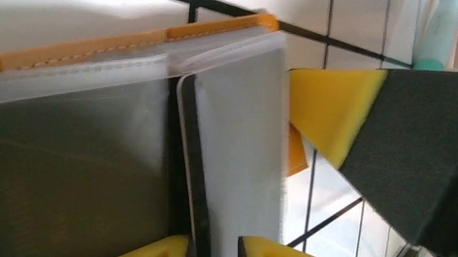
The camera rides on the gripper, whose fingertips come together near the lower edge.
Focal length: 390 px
TCP correction for the card holder near 233,121 (inches; positive means right and up):
0, 1
the thin dark credit card near 199,208 z-depth (inches):
4
